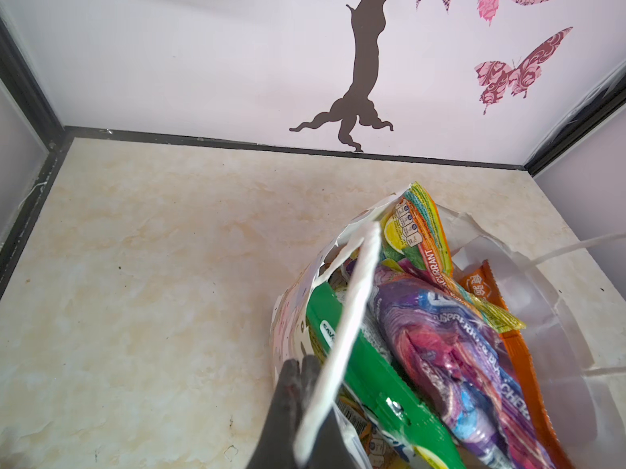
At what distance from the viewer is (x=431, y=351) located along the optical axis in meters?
0.15

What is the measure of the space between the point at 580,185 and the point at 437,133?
0.41 m

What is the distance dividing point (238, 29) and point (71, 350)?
497 mm

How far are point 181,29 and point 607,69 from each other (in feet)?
3.00

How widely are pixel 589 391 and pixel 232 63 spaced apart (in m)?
0.57

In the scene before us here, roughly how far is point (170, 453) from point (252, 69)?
1.798 feet

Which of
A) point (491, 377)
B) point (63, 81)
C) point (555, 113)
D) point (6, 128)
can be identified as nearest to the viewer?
point (491, 377)

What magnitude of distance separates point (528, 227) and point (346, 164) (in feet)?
1.48

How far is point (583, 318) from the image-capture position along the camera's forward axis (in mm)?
563

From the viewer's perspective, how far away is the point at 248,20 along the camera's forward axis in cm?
41.9

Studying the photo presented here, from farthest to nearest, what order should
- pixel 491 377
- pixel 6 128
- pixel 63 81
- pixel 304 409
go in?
pixel 63 81 > pixel 6 128 > pixel 491 377 > pixel 304 409

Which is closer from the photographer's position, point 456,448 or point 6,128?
point 456,448

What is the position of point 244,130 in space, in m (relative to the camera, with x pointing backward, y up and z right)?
(-0.572, 0.214, -0.150)

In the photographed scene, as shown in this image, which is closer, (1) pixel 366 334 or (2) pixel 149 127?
(1) pixel 366 334

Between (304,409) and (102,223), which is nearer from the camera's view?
(304,409)

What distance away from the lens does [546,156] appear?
802mm

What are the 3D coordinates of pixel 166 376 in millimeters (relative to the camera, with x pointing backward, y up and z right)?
(-333, -168, -186)

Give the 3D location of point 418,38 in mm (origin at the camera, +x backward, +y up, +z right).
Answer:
(-502, 343, 194)

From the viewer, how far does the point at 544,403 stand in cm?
20.3

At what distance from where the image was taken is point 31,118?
429 millimetres

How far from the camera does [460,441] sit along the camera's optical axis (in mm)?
143

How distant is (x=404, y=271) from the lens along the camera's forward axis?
221 mm

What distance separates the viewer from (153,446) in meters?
0.30
